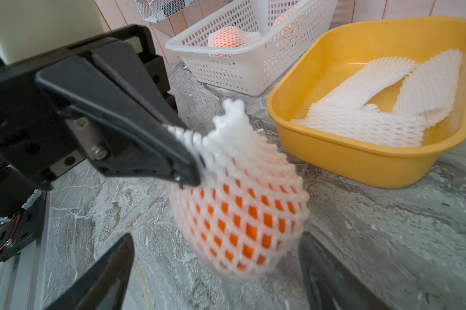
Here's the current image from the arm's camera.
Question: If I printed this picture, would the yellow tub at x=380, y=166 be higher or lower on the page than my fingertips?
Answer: higher

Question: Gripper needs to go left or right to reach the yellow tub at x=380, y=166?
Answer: right

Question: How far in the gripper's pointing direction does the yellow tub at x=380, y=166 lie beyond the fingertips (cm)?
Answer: 7.4 cm

